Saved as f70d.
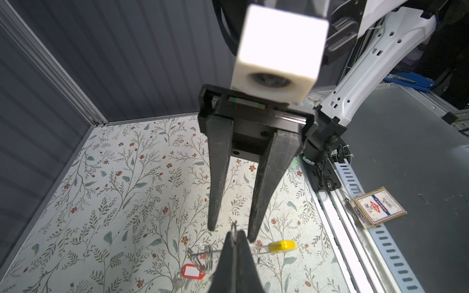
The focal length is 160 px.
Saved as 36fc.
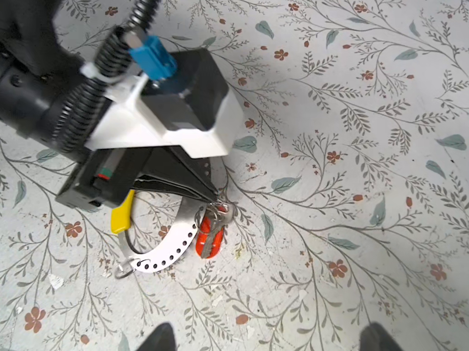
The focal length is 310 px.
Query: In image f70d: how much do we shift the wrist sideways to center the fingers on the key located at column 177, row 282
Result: Left: 11.0 centimetres.
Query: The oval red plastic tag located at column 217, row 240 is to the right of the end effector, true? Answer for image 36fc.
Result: No.
